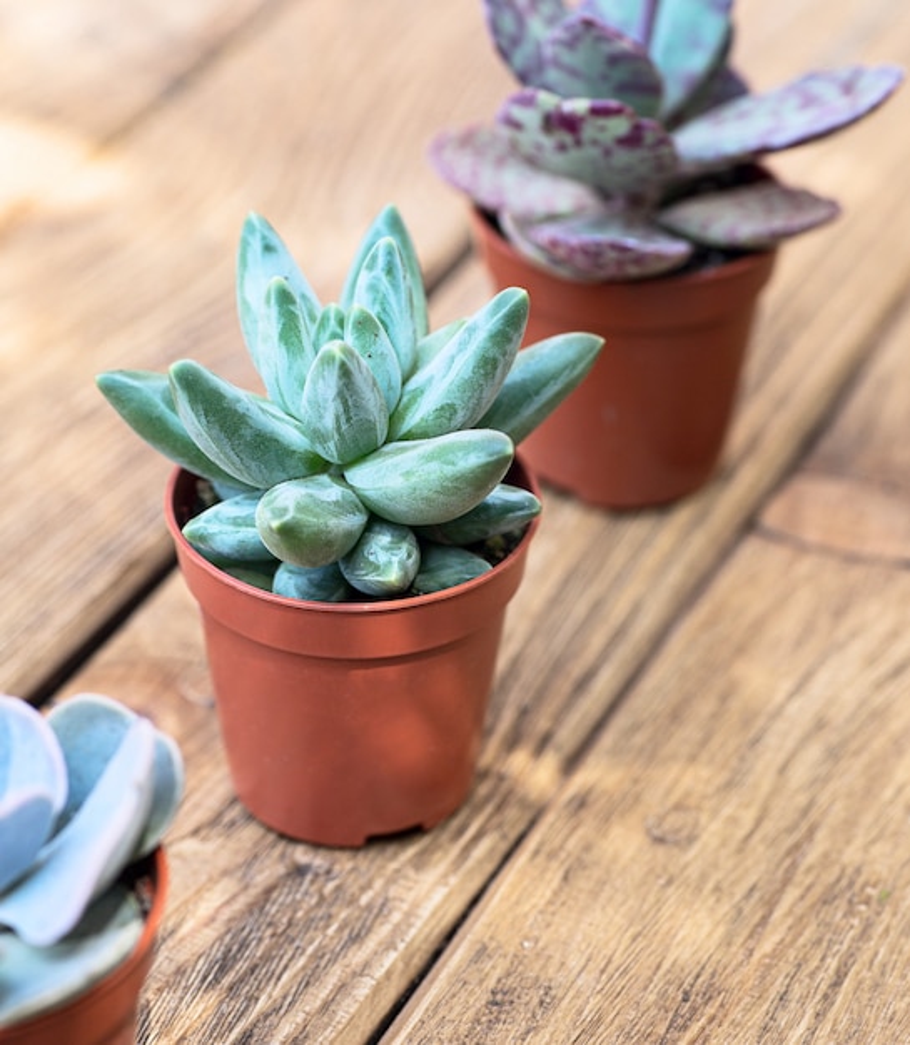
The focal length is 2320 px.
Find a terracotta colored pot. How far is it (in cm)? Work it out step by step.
Location: (349, 695)
Opposite edges: (206, 645), (480, 738)
Size in the image = √((480 − 206)² + (738 − 645)²) = 289 px
True size ≈ 4.5 cm
Distance = focal length × true size ÷ size in the image = 2320 × 4.5 ÷ 289 = 36.1 cm
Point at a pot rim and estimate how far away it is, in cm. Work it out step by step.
Location: (344, 606)
Opposite edges: (181, 553), (518, 560)
Size in the image = √((518 − 181)² + (560 − 553)²) = 337 px
True size ≈ 5.0 cm
Distance = focal length × true size ÷ size in the image = 2320 × 5.0 ÷ 337 = 34.4 cm
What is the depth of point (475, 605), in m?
0.347
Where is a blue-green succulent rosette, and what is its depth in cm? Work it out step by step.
Location: (354, 428)
Opposite edges: (149, 443), (590, 368)
Size in the image = √((590 − 149)² + (443 − 368)²) = 447 px
True size ≈ 6.5 cm
Distance = focal length × true size ÷ size in the image = 2320 × 6.5 ÷ 447 = 33.7 cm
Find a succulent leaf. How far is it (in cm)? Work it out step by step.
Location: (783, 116)
Opposite edges: (678, 152), (902, 74)
Size in the image = √((902 − 678)² + (152 − 74)²) = 237 px
True size ≈ 4.1 cm
Distance = focal length × true size ÷ size in the image = 2320 × 4.1 ÷ 237 = 40.1 cm
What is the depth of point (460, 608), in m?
0.345
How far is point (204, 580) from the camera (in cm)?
34.7
